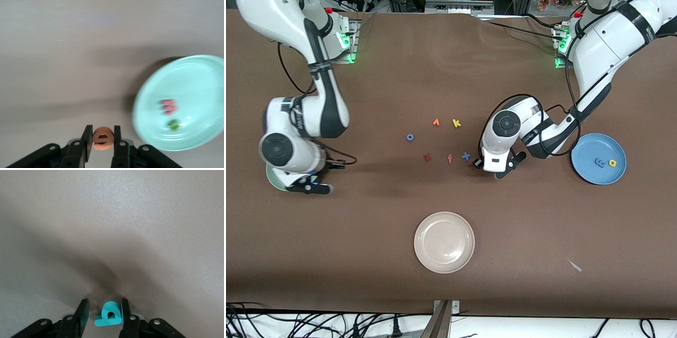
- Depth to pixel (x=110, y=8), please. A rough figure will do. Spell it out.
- two hundred one millimetres
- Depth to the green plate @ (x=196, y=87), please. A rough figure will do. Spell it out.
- two hundred fifty-five millimetres
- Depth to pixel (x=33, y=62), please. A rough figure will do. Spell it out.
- two hundred seventeen millimetres
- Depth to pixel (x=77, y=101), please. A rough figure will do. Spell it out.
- two hundred forty-nine millimetres
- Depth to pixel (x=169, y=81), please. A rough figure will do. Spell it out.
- two hundred forty-four millimetres
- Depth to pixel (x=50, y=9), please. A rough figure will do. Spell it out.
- one hundred ninety-four millimetres
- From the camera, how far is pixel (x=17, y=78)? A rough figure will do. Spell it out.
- two hundred twenty-four millimetres
